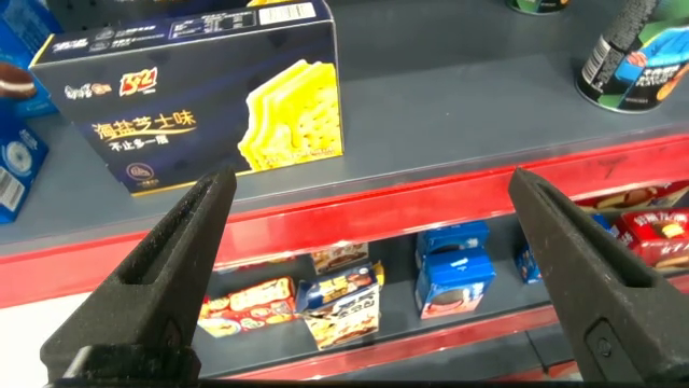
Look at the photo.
Query: Depth to pixel (463,258), please. (Unit: centimeters) Number only.
Result: 52.9
Query: Depth to pixel (335,213), please. (Unit: centimeters) Number only.
Result: 26.1
Query: Depth to pixel (213,202), please. (Unit: centimeters) Number only.
Result: 10.6
